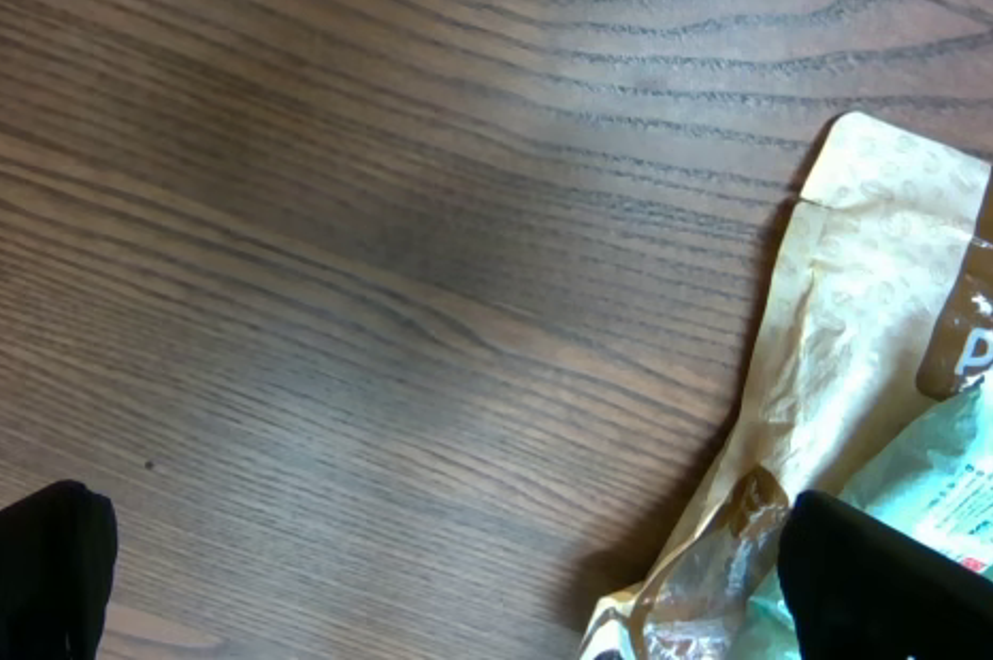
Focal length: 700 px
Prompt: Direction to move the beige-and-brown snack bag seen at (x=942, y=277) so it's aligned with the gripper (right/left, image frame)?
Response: left

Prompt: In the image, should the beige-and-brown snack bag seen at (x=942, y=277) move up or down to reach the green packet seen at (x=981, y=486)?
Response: down

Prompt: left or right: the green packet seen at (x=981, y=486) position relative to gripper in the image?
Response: right

